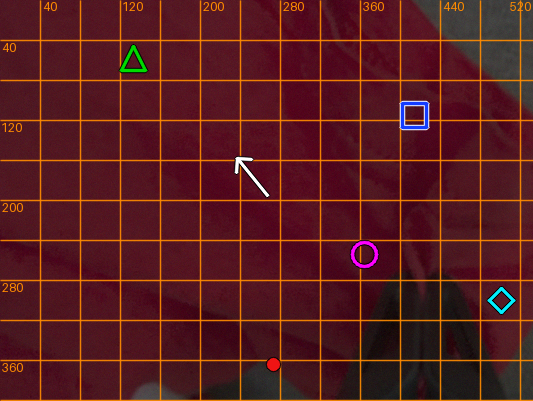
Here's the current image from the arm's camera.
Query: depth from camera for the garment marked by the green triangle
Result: 0.119 meters
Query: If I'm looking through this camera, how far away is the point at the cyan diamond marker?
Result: 0.099 meters
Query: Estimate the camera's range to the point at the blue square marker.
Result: 0.101 meters
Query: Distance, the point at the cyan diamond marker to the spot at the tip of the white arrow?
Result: 0.059 meters
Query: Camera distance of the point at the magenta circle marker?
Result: 0.106 meters
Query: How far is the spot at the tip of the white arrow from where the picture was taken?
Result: 0.113 meters
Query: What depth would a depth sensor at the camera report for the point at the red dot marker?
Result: 0.116 meters
